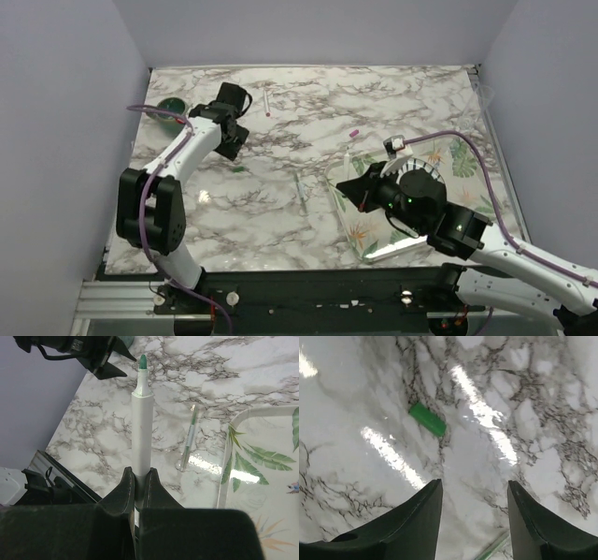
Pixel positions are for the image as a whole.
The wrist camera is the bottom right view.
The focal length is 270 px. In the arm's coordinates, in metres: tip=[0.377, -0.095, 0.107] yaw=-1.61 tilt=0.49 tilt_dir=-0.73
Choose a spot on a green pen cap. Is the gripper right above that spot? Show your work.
Green pen cap: at (427, 419)
Spot straight below the gripper: (445, 431)
Error right in the image ≈ -0.013 m
Error up in the image ≈ 0.011 m
Image right, in the arm's axes = (cos(yaw), sin(yaw)) = (cos(-1.61), sin(-1.61)) = (-0.039, -0.999)
Image up, in the arm's axes = (-sin(yaw), cos(yaw)) = (0.999, -0.039)
Move = error right × image right + error up × image up = -0.013 × (-0.039, -0.999) + 0.011 × (0.999, -0.039) = (0.011, 0.013) m
Target = tip + move = (0.377, -0.095) + (0.011, 0.013) = (0.388, -0.082) m
Distance to move = √(0.011² + 0.013²) = 0.017 m
Lined up (within 0.02 m)? 0.017 < 0.02, so yes
